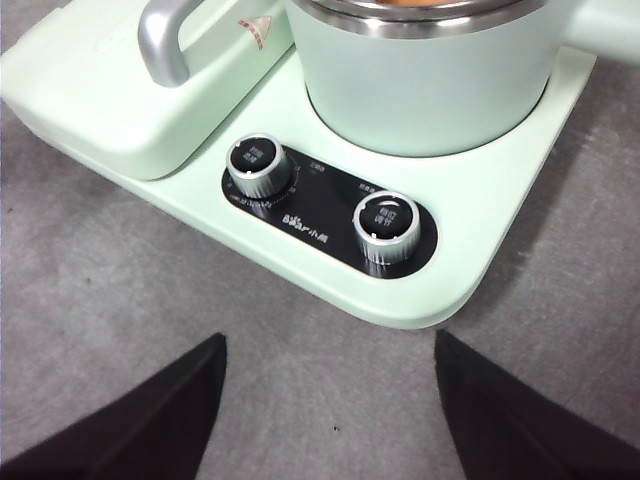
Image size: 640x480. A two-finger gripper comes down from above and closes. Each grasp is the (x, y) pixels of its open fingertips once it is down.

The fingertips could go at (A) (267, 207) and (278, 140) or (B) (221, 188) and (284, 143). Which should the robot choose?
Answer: B

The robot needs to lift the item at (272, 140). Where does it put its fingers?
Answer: [[211, 156], [312, 194]]

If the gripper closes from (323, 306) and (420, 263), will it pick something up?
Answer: No

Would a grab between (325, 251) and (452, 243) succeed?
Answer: Yes

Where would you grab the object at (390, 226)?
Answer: [[334, 235], [440, 230]]

